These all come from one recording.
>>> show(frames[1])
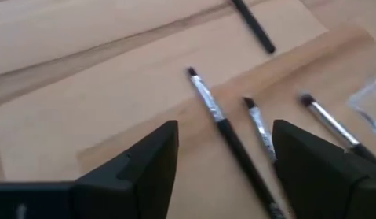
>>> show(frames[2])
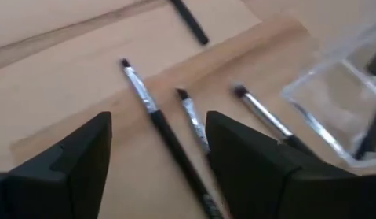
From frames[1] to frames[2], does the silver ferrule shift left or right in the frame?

left

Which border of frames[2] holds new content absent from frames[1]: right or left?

right

